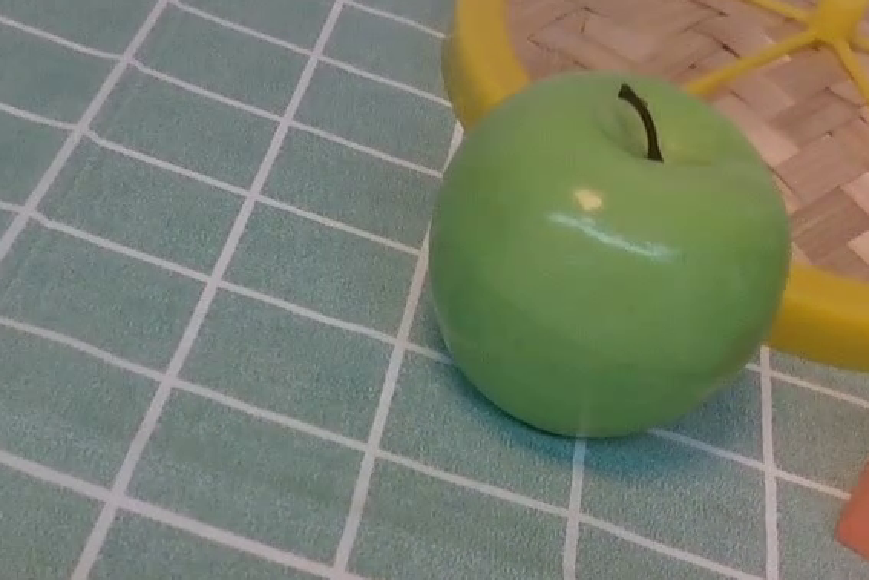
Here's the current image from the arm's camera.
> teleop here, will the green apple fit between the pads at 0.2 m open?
yes
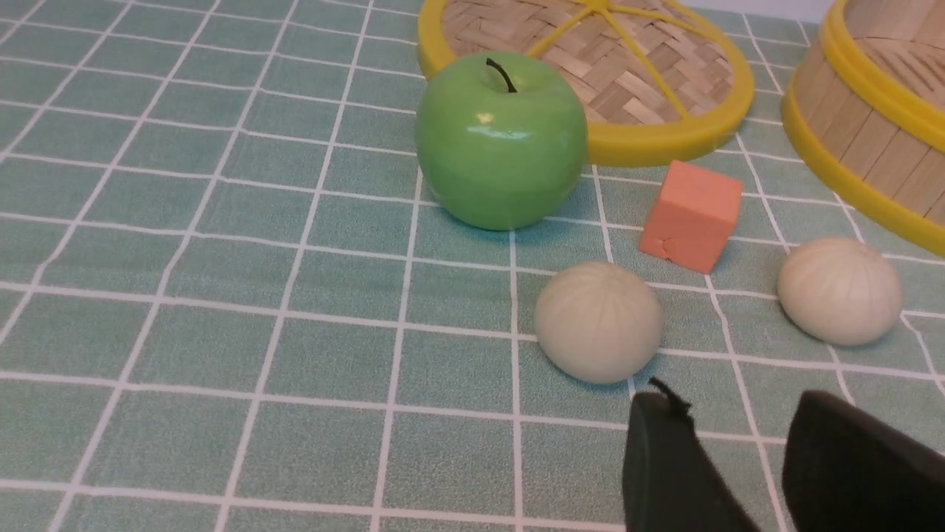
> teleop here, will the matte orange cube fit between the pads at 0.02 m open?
no
